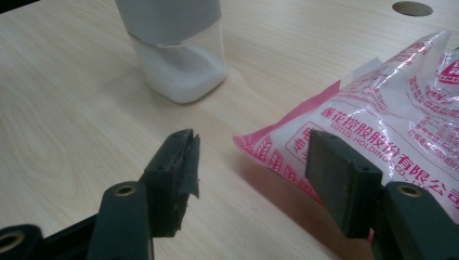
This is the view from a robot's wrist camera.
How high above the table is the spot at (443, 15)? 0.0 in
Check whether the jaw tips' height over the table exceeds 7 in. no
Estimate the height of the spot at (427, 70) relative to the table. 2.1 in
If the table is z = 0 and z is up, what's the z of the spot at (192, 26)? 3.1 in
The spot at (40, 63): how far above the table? 0.0 in
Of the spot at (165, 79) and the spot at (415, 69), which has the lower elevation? the spot at (165, 79)
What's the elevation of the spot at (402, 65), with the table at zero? 2.3 in
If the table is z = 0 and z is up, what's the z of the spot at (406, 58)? 2.4 in
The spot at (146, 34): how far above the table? 3.0 in
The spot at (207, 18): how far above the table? 3.1 in
